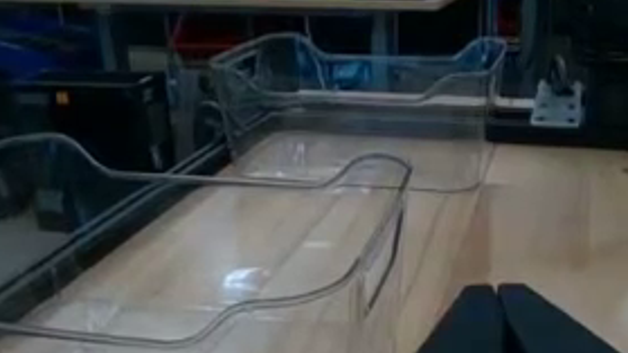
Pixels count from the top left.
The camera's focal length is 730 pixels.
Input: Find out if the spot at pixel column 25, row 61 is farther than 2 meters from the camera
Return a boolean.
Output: true
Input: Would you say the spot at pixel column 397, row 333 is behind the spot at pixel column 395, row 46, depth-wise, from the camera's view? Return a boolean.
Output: false
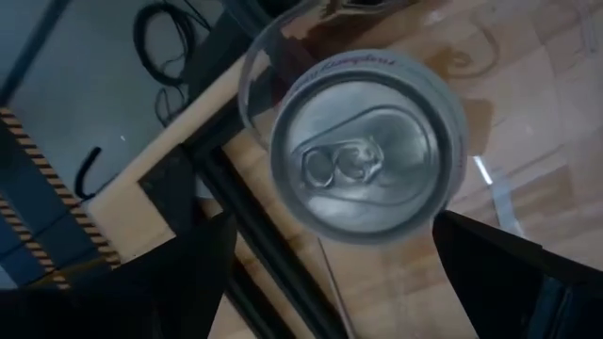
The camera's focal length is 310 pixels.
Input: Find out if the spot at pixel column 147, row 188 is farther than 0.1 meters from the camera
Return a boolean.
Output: true
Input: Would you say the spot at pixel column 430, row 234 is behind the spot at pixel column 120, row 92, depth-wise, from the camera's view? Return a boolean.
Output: false
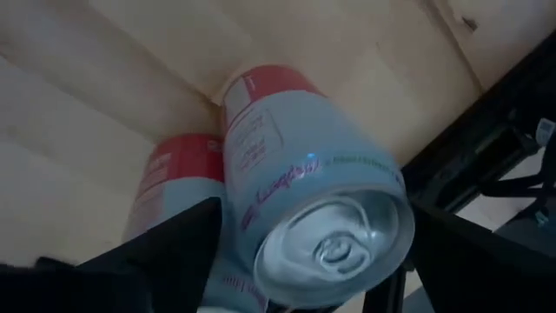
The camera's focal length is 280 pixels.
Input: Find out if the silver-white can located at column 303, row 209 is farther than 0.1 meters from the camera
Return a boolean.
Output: false
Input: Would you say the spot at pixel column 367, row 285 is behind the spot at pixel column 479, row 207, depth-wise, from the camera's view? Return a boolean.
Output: false
